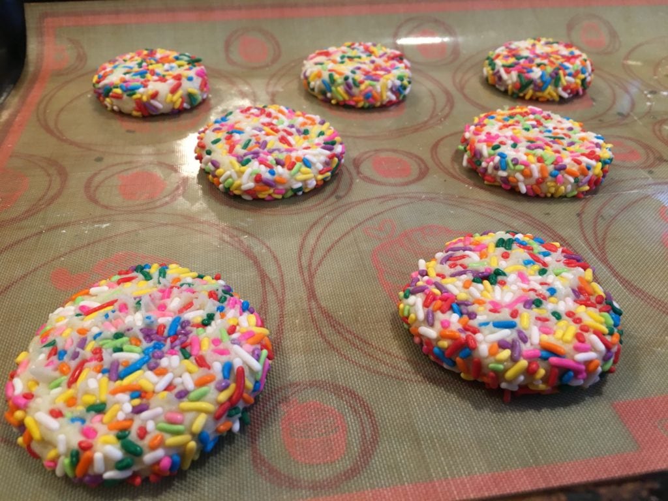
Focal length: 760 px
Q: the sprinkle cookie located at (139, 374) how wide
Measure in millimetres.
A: Looks like 61 mm.
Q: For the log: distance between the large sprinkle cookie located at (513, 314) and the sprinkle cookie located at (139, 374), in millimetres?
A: roughly 92 mm
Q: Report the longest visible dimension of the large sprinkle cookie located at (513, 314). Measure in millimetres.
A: It's about 56 mm long.
